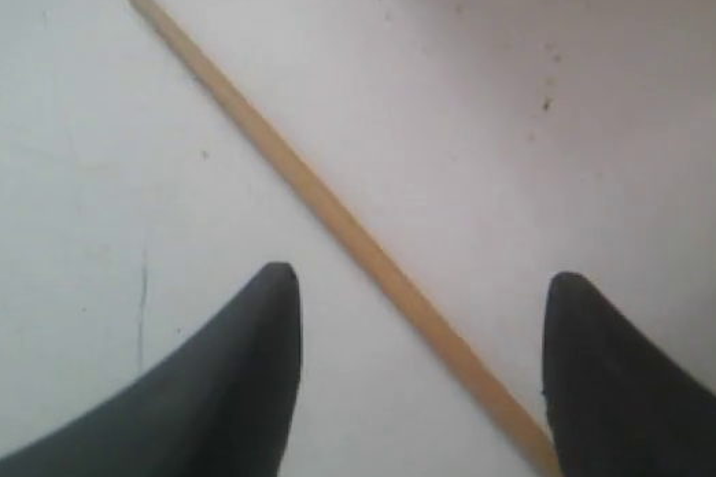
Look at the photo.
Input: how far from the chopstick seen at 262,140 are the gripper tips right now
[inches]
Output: 3.9 inches
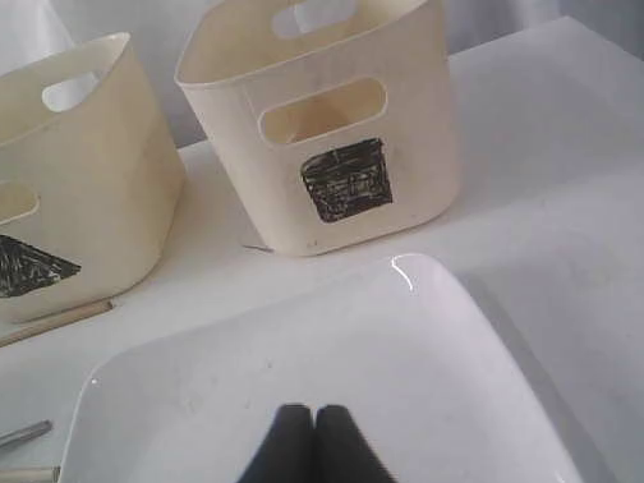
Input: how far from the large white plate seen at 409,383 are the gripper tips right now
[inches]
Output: 9.0 inches
